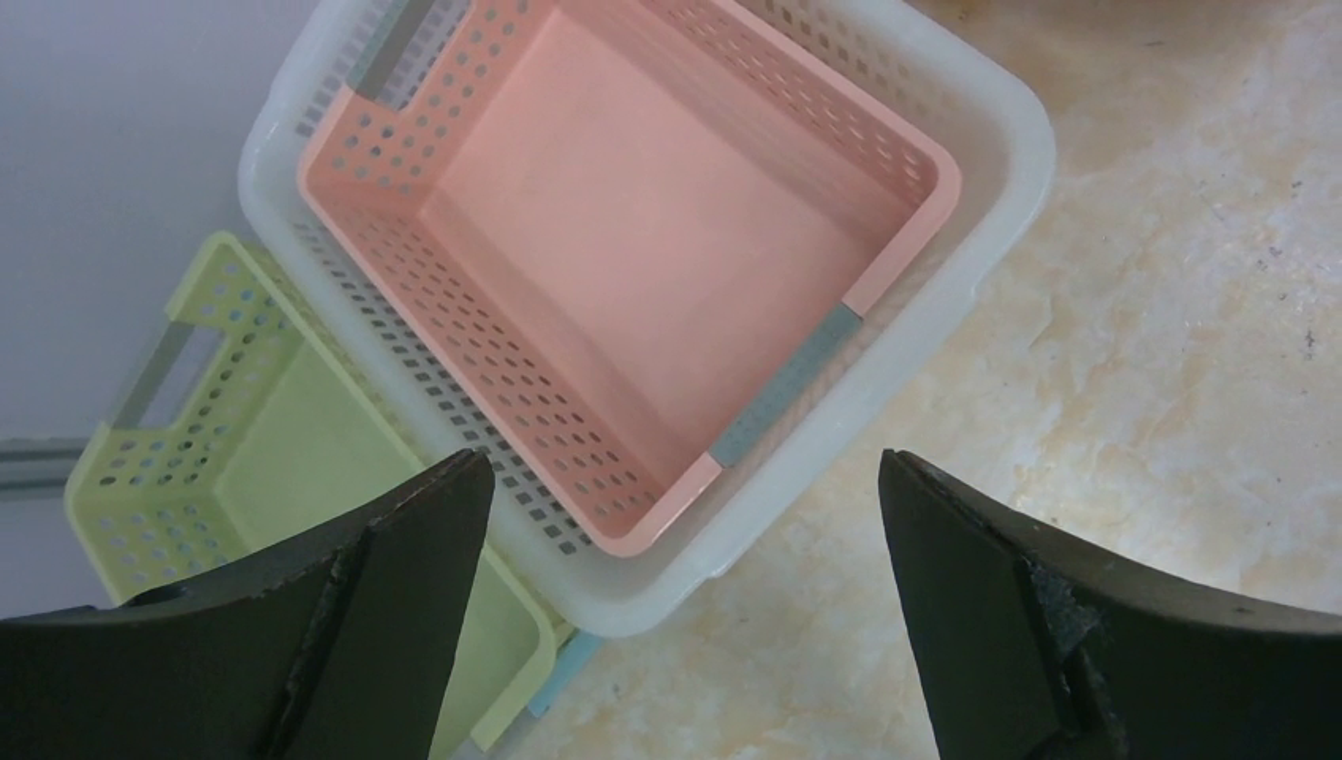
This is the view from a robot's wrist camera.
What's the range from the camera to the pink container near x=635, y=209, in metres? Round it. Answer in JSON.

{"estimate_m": 0.39}

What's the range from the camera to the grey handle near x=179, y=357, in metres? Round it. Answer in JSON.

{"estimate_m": 0.39}

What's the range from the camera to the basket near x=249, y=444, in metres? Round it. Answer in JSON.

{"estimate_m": 0.46}

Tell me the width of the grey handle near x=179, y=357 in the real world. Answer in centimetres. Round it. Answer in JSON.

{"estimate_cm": 3}

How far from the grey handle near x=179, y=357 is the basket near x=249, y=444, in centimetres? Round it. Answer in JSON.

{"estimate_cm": 9}

